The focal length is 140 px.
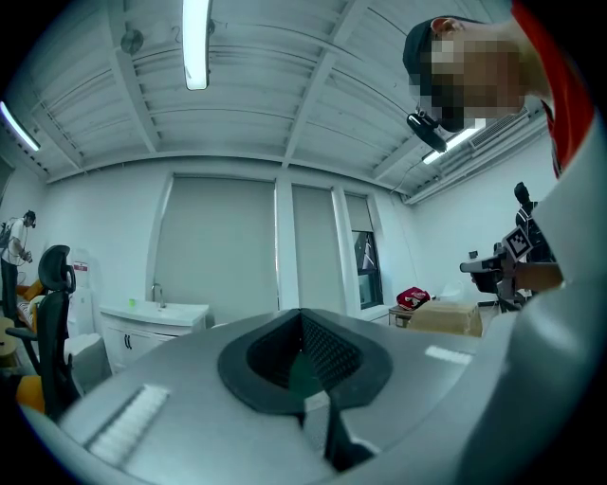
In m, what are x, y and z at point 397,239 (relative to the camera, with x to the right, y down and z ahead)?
(1.953, -0.040, 2.579)

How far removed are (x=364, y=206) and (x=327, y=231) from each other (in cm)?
115.1

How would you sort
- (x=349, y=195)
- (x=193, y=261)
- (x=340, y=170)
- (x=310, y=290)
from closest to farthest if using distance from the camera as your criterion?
(x=193, y=261) → (x=310, y=290) → (x=340, y=170) → (x=349, y=195)

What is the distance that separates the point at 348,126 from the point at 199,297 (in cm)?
290.6

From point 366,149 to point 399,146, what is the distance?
0.63m

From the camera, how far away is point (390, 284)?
2257 mm

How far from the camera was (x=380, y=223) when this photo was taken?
2508 mm

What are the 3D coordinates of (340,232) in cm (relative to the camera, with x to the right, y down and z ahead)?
(62.5, -14.0, 226.4)

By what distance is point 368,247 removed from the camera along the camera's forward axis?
8.713ft

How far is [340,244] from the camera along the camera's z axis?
2.24 m

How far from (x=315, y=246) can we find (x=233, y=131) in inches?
77.02

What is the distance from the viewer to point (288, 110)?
52.57 inches

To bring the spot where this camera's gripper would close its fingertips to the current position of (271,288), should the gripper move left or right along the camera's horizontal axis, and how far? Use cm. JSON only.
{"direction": "left", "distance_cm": 38.1}

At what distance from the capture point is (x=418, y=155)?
2.02m

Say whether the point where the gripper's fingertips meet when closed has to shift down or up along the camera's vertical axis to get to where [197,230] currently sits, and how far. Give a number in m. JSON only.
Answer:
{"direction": "up", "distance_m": 0.187}

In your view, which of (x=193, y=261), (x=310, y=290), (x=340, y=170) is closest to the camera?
(x=193, y=261)

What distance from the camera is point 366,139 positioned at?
180.8cm

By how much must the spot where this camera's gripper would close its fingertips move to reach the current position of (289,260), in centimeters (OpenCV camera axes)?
(-15.3, 18.3, 166.1)

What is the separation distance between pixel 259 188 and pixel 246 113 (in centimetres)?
102.5

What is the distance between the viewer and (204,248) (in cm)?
156.5

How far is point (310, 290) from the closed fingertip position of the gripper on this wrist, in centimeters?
190.0

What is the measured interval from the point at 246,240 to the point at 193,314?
1042 mm

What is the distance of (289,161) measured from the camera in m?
1.95

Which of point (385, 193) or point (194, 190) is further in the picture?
point (385, 193)

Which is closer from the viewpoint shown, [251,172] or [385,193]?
[251,172]

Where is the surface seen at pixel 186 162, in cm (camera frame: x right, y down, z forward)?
(-161.4, -111.0, 153.9)
